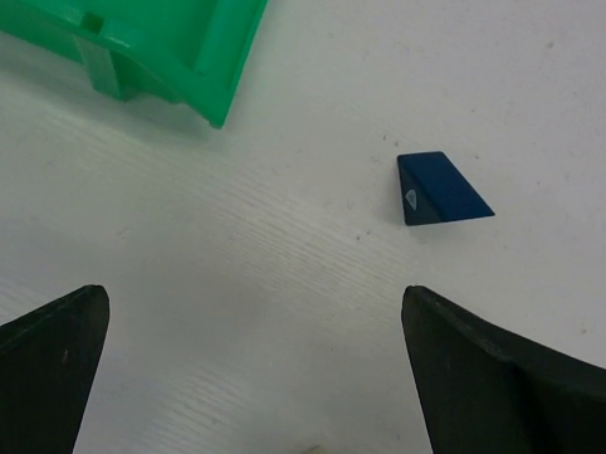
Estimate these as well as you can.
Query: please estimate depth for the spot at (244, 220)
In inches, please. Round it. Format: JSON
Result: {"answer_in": 10}
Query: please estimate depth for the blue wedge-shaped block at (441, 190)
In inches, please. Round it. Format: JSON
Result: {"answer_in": 10}
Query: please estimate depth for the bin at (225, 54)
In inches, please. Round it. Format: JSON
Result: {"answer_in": 9}
